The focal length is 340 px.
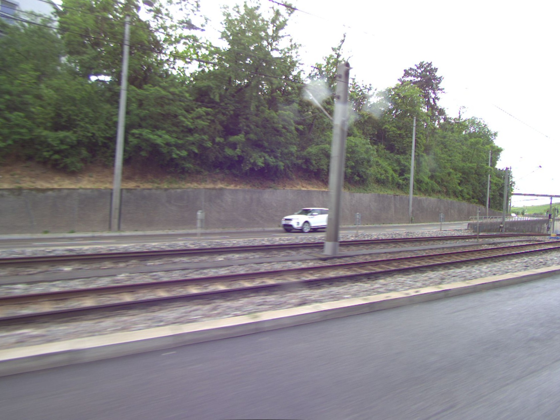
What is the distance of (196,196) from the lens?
72.4 feet

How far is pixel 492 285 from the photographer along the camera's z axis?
7.68 metres

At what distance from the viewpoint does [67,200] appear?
686 inches

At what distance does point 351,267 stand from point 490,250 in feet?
29.6

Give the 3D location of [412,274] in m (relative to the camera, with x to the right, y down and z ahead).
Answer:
(3.12, 1.46, 8.27)

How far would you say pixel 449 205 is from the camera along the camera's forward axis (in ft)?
157

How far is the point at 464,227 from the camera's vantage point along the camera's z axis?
29.4 m

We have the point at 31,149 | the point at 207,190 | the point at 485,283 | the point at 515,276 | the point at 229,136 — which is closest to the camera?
the point at 485,283

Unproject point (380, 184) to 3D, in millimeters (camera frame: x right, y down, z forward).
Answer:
(11252, -2748, 39141)

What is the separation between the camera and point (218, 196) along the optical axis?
2313cm

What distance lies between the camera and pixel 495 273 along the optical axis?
813 centimetres

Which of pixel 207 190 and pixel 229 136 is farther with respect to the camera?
pixel 229 136

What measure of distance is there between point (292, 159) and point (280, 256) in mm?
18516

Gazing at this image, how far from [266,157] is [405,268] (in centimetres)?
1760

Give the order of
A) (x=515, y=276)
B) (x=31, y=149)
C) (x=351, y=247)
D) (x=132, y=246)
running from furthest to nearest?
(x=31, y=149), (x=351, y=247), (x=132, y=246), (x=515, y=276)

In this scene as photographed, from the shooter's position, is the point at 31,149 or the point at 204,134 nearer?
the point at 31,149

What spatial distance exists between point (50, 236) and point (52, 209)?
77.2 inches

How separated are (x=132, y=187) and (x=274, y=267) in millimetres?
13270

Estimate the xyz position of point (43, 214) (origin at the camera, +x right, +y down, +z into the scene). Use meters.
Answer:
(-11.81, 0.23, 16.69)

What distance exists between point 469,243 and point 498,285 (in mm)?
10551

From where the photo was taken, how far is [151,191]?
20.2 metres

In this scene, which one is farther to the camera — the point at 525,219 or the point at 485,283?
the point at 525,219

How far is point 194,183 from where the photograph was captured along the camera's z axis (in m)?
22.6
